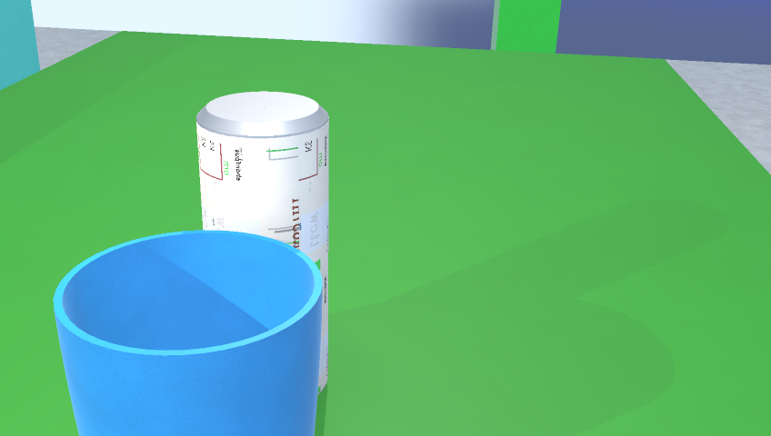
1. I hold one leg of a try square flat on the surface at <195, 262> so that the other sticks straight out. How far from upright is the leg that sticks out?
About 89 deg.
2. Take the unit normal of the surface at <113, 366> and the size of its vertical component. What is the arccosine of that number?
About 89 deg.
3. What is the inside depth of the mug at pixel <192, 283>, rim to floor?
About 9.0 centimetres.
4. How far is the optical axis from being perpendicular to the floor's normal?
About 24 deg.
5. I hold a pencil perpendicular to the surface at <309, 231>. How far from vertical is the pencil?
About 90 deg.
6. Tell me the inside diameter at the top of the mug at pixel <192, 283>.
About 8.3 centimetres.
